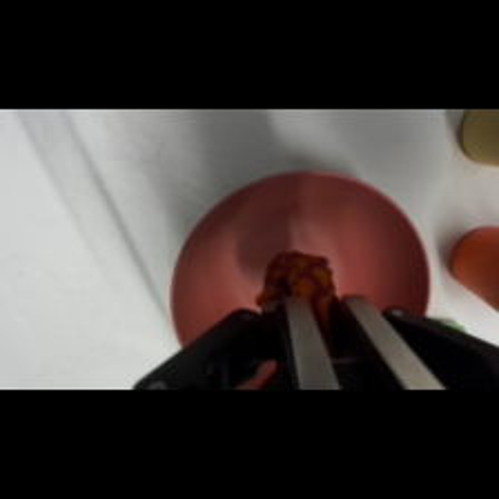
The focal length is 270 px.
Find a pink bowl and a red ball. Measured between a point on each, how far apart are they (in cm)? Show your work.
Pink bowl: pixel (223, 268), depth ≈ 23.0 cm
Red ball: pixel (297, 275), depth ≈ 13.4 cm
Difference in the image plane ≈ 4.6 cm
Depth difference = 23.0 − 13.4 = 9.6 cm
Distance = √(difference in the image plane² + depth difference²) = √(4.6² + 9.6²) = 10.6 cm
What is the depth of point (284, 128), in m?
0.211
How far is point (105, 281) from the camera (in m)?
0.239
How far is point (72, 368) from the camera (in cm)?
26.1
